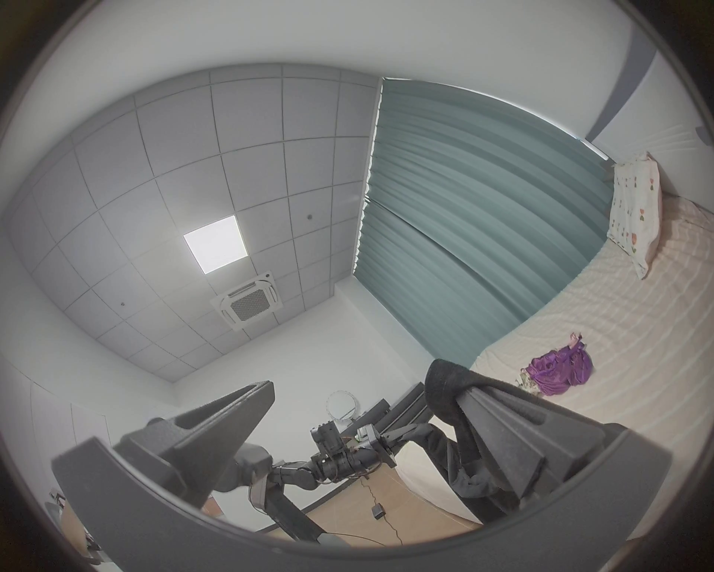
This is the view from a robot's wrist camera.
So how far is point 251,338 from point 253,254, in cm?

Approx. 183.7 centimetres.

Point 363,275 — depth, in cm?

Approx. 372.7 centimetres.

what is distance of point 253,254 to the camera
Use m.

Approx. 2.206 metres.

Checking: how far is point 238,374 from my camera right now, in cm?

Approx. 288.2 centimetres.

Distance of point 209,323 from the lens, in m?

Approx. 2.360 metres.

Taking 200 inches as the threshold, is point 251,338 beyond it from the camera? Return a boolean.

False

